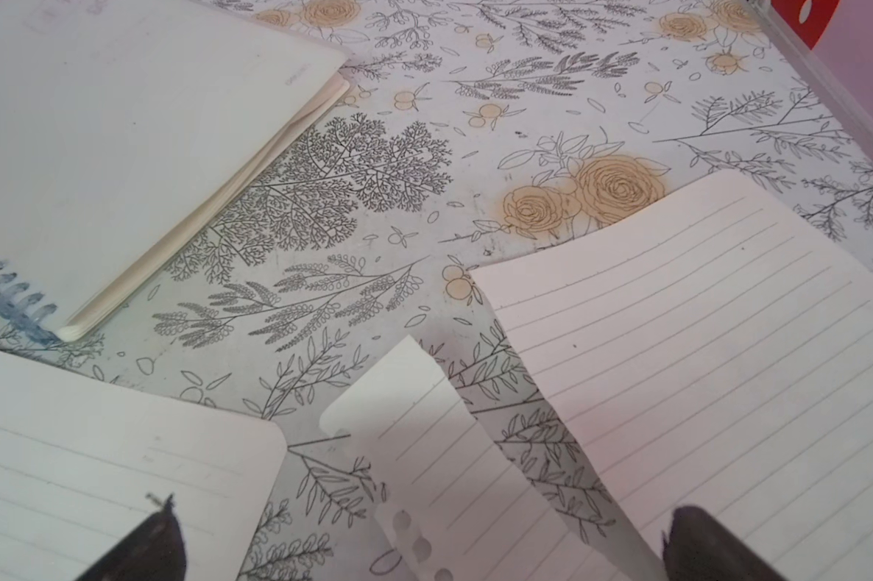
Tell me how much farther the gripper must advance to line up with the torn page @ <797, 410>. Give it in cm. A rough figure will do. ~7 cm
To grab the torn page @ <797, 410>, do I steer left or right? Right
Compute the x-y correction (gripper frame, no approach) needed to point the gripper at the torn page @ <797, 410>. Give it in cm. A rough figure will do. Right by 13 cm, down by 3 cm
